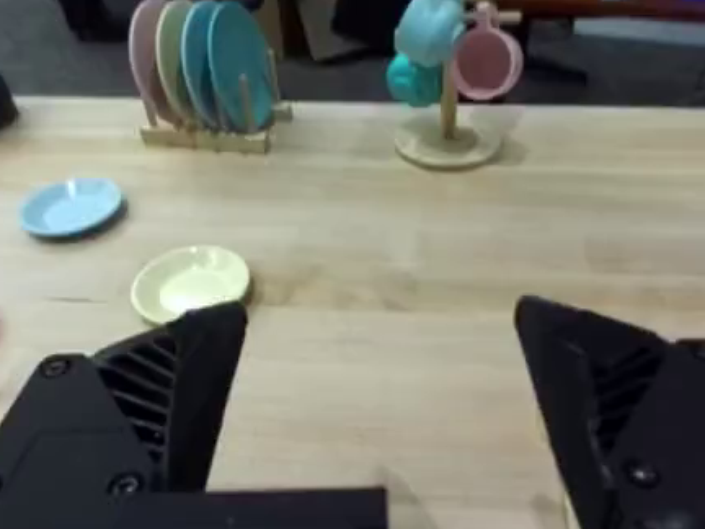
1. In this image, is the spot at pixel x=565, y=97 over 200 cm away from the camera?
yes
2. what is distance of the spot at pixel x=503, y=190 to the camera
50.5 cm
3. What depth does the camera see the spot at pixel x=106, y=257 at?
45.6 cm
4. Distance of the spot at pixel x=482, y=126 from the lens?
58.2 cm
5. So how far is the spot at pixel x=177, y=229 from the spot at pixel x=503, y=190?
27.1 cm
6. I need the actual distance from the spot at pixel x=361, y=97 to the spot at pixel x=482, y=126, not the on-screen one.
210.1 cm
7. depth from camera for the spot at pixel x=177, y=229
47.9 cm
